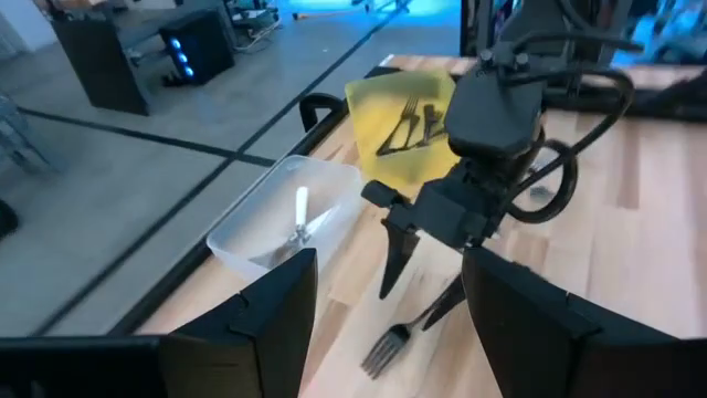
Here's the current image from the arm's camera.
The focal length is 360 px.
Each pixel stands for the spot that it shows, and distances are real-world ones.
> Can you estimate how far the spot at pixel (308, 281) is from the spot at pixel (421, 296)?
0.33 m
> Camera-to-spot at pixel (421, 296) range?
0.40 m
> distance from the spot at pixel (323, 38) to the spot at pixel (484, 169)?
3.51 m
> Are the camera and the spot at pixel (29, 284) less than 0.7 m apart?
No
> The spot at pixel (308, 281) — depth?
0.09 m
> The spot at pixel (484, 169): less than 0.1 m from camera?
No
